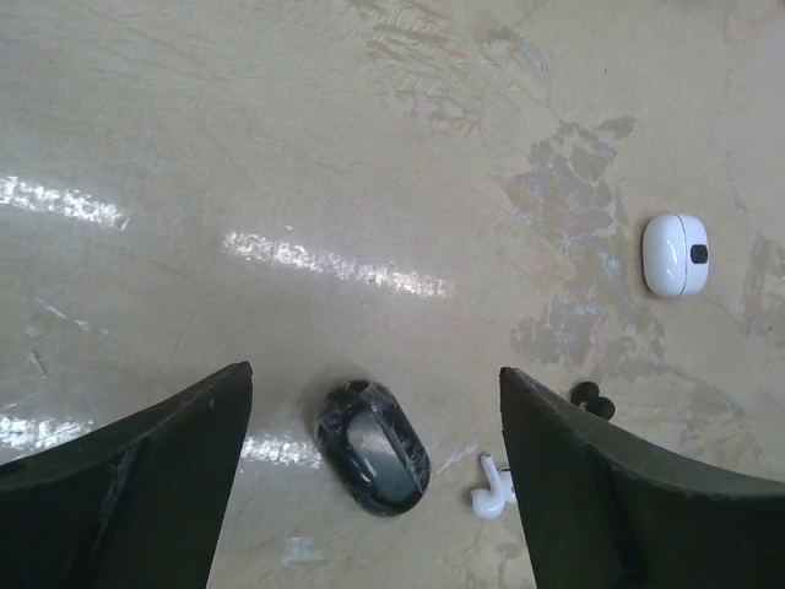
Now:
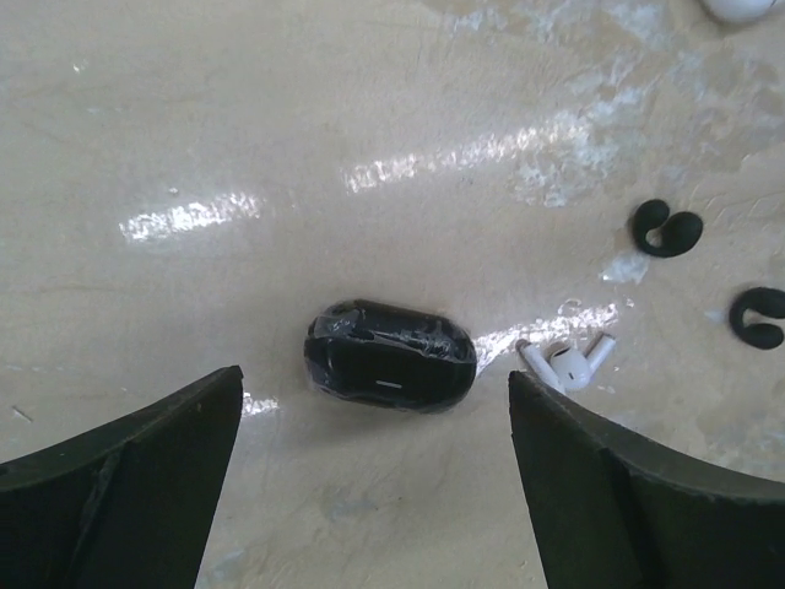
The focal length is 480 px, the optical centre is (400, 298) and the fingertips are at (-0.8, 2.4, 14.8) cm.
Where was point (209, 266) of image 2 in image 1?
[287, 300]
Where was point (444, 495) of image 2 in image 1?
[383, 566]
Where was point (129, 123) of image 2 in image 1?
[280, 162]
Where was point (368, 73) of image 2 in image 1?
[457, 217]
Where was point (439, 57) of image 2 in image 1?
[502, 230]
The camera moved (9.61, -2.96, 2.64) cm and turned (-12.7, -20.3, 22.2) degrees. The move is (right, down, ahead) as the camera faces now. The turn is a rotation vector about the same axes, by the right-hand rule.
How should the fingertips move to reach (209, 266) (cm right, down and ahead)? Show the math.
Same point in image 1: (287, 300)
Lens distortion: small
Corrected for the turn = (287, 300) rotated by (12.7, 20.3, -22.2) degrees = (444, 205)
Disparity in x = 444 − 209 = 235 px
Pixels from centre = 444 − 400 = 44 px
Depth = (focal length × move right − pixels from centre × move ahead) / disparity = (480 × 9.61 − 44 × 2.64) / 235 = (4612.8 − 116.16) / 235 = 4496.64 / 235 = 19.1 cm
Right of the camera = (x − centre x) × depth / focal length = (209 − 400) × 19.1 / 480 = -7.6 cm
Down from the camera = (y − centre y) × depth / focal length = (266 − 298) × 19.1 / 480 = -1.3 cm
From the fingertips = (right, down, depth) − fingertips = (-7.6, -1.3, 19.1) − (-0.8, 2.4, 14.8) = (-6.8, -3.7, 4.3) cm
Between the fingers? no
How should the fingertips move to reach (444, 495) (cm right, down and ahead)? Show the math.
Same point in image 1: (383, 566)
Lens distortion: small
Corrected for the turn = (383, 566) rotated by (12.7, 20.3, -22.2) degrees = (633, 412)
Disparity in x = 633 − 444 = 189 px
Pixels from centre = 633 − 400 = 233 px
Depth = (focal length × move right − pixels from centre × move ahead) / disparity = (480 × 9.61 − 233 × 2.64) / 189 = (4612.8 − 615.12) / 189 = 3997.68 / 189 = 21.2 cm
Right of the camera = (x − centre x) × depth / focal length = (444 − 400) × 21.2 / 480 = 1.9 cm
Down from the camera = (y − centre y) × depth / focal length = (495 − 298) × 21.2 / 480 = 8.7 cm
From the fingertips = (right, down, depth) − fingertips = (1.9, 8.7, 21.2) − (-0.8, 2.4, 14.8) = (2.7, 6.3, 6.4) cm
Between the fingers? no
